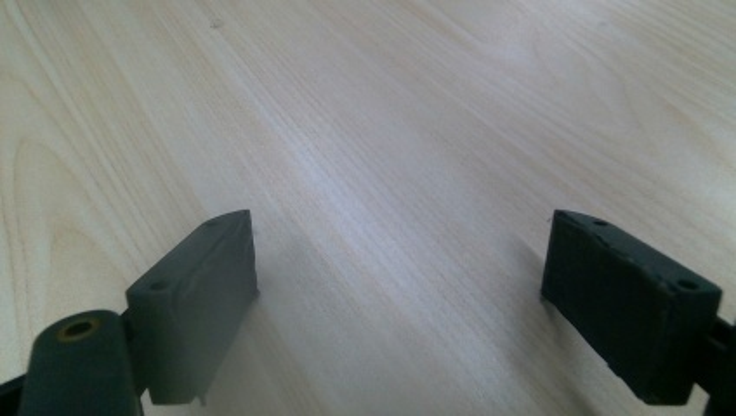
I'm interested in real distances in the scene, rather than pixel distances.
Straight-line distance, pixel (84,191) to pixel (438,321): 11.6cm.
The camera sees pixel (596,125) at a depth of 13.0cm.
As the crow flies, pixel (596,125) to pixel (322,264) is 10.5cm.
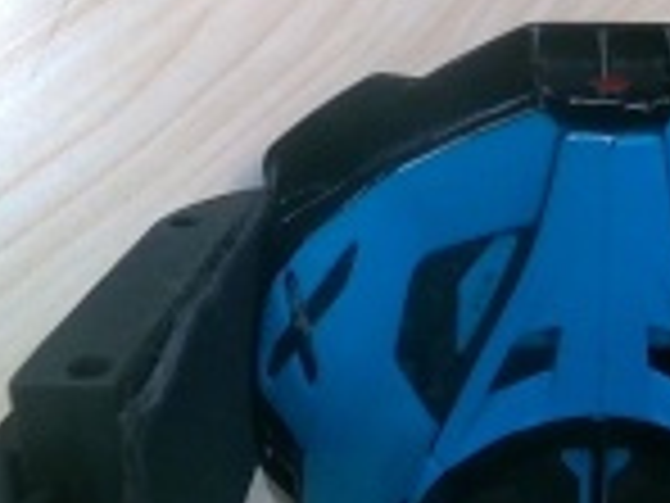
Straight-line distance, pixel (554,56) to pixel (151,61): 23.2cm.
The camera sees pixel (667,441) at a depth of 7.5cm.
As the crow flies, pixel (667,441) to pixel (278,43) is 24.1cm.
